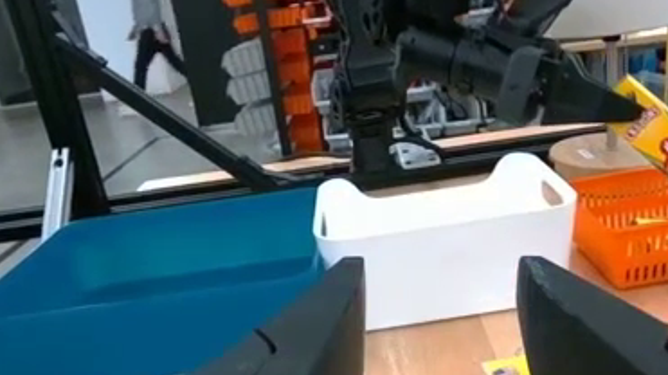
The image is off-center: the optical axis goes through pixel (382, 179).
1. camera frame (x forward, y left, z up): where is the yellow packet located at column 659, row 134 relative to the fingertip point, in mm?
(348, -206, 53)
